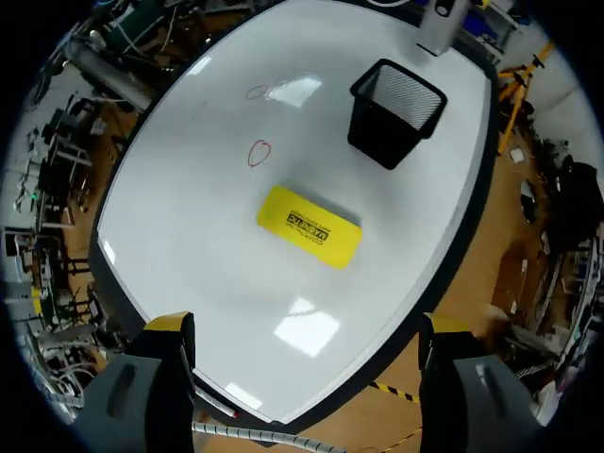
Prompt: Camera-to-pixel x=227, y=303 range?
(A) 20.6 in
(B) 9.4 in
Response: B

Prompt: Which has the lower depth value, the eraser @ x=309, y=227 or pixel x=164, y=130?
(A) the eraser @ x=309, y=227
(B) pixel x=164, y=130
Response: A

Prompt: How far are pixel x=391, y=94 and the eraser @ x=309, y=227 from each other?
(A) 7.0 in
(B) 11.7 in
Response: A

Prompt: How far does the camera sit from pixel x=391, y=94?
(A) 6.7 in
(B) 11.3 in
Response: A

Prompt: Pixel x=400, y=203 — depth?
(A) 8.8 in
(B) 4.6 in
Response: A

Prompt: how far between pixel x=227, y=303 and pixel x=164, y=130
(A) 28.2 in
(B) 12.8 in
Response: B

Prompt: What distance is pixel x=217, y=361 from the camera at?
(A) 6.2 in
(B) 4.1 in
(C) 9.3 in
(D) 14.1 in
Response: C

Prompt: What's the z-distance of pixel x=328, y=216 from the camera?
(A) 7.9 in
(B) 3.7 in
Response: A

